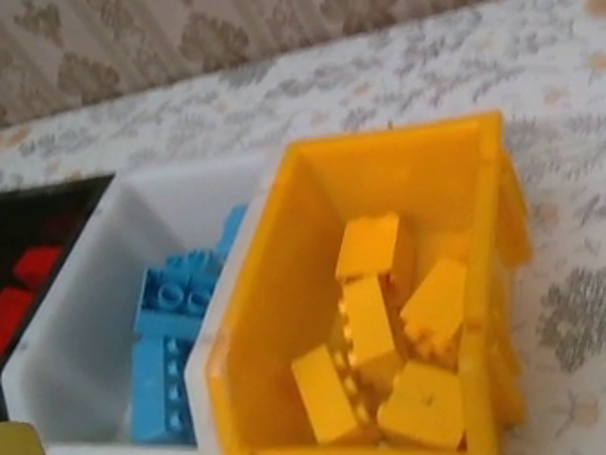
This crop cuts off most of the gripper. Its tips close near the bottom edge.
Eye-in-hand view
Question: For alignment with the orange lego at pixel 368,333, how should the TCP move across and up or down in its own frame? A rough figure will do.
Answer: Left: 1 centimetre and down: 14 centimetres.

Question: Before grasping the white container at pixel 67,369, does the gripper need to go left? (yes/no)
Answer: Yes.

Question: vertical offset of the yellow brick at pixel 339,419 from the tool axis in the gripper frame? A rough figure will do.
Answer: Down: 15 centimetres.

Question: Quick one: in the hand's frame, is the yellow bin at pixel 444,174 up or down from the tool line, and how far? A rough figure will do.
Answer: Move 8 centimetres down.

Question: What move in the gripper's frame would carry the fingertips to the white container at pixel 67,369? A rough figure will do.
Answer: Left: 17 centimetres, down: 17 centimetres and forward: 22 centimetres.

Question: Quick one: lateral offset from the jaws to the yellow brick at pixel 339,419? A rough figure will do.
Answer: Left: 2 centimetres.

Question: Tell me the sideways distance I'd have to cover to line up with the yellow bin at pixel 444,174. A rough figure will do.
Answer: Right: 3 centimetres.

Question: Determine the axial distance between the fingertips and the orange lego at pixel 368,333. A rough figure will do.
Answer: 21 centimetres.

